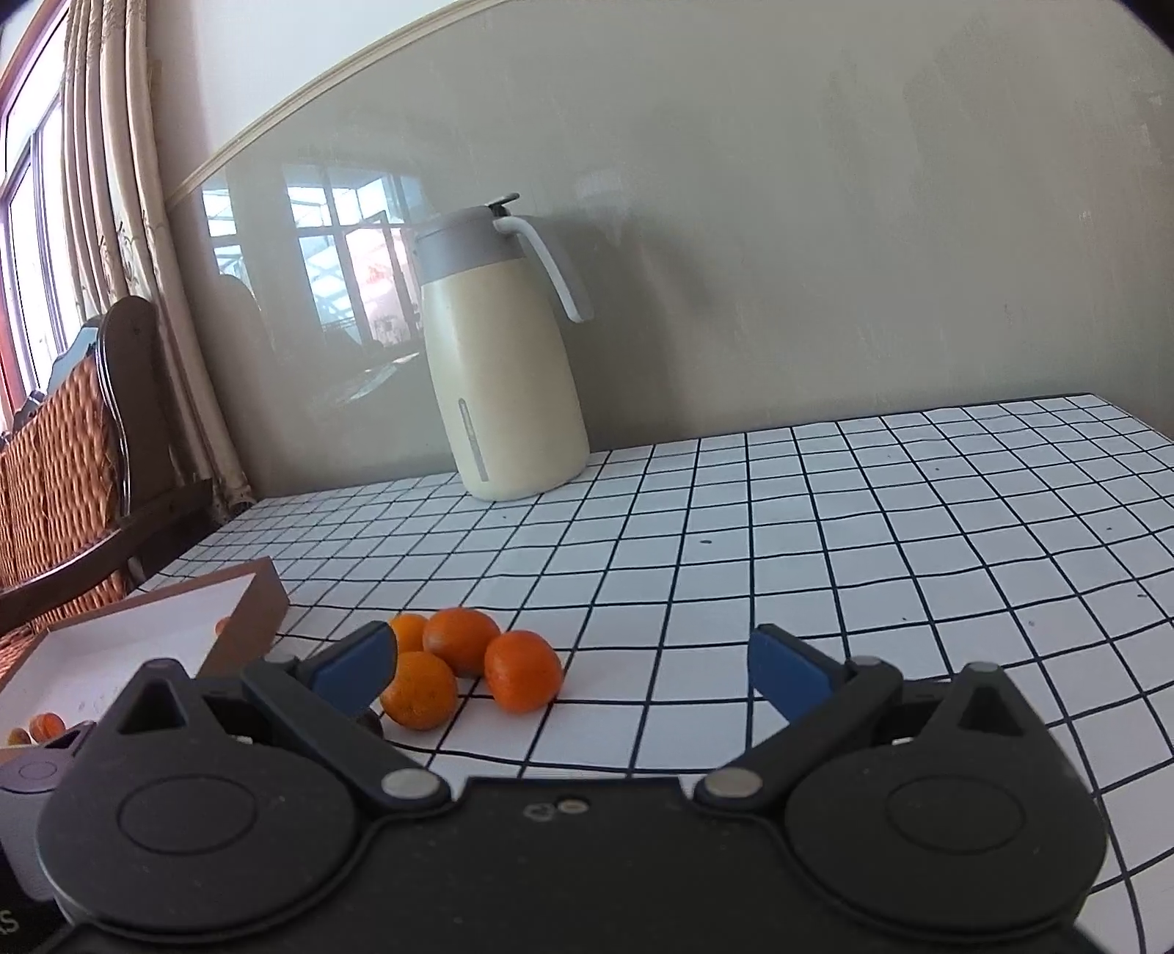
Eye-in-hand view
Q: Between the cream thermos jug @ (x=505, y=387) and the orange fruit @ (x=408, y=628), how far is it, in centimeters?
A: 24.6 centimetres
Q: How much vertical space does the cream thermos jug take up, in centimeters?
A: 25.4 centimetres
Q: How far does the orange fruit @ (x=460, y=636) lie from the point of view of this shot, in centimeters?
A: 26.4 centimetres
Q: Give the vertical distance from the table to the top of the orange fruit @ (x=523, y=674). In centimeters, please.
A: 3.6 centimetres
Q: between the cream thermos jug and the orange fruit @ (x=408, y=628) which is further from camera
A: The cream thermos jug
